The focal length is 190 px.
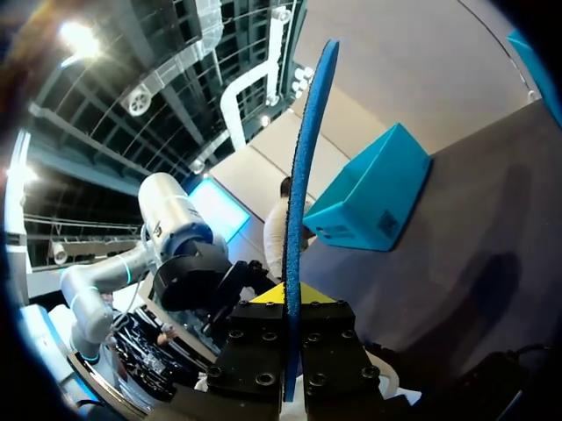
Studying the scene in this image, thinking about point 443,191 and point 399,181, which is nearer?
point 443,191

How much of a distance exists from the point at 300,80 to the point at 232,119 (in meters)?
2.496

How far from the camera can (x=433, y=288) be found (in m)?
0.179

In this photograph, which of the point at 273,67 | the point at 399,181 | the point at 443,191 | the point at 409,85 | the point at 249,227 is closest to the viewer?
the point at 443,191

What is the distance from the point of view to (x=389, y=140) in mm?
360

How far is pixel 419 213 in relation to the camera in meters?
0.320

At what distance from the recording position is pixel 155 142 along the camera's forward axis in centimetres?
369.5

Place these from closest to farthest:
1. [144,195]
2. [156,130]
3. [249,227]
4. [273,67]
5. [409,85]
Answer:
1. [144,195]
2. [409,85]
3. [249,227]
4. [156,130]
5. [273,67]

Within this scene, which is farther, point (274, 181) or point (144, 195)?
point (274, 181)

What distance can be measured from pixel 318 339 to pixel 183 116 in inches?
209.19

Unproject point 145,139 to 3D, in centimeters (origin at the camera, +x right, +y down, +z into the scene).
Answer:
(-380.7, -194.9, 330.6)

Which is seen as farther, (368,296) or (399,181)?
(399,181)

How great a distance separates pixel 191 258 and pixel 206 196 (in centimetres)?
175.2

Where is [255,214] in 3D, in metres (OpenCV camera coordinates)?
(-0.391, -0.013, 1.893)

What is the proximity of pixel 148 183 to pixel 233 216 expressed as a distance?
1.538 m

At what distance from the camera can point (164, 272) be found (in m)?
0.143

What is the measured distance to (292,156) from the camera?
225.7 centimetres

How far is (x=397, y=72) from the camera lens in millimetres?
814

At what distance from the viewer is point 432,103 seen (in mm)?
811

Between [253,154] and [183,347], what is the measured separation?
9.230 feet

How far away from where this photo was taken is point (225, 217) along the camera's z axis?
1749mm

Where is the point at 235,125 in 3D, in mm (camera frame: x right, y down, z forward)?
(-1732, -2691, 4883)

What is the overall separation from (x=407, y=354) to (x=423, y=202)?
1.003 ft
